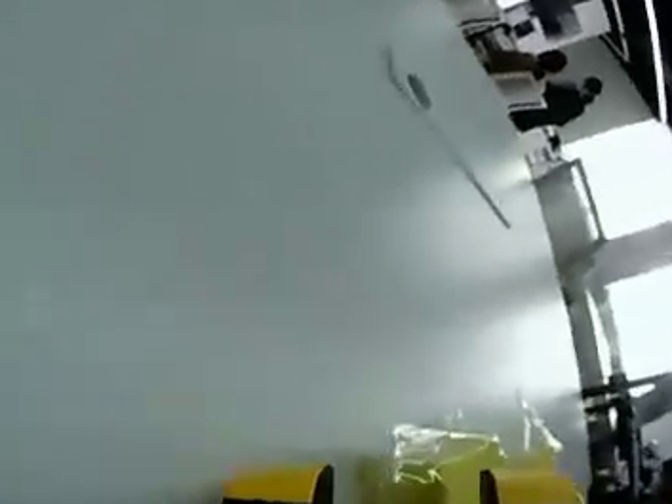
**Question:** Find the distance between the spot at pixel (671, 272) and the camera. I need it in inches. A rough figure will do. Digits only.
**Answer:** 132

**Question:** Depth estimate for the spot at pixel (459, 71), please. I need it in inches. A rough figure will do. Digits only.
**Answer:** 23

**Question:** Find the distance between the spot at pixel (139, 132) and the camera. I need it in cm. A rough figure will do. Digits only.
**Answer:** 12

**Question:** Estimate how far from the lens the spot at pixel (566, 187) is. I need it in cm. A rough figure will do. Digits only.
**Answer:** 121

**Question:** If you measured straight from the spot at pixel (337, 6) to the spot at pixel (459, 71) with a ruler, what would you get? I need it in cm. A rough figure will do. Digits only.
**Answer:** 39

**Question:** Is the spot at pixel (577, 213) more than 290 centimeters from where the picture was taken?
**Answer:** no

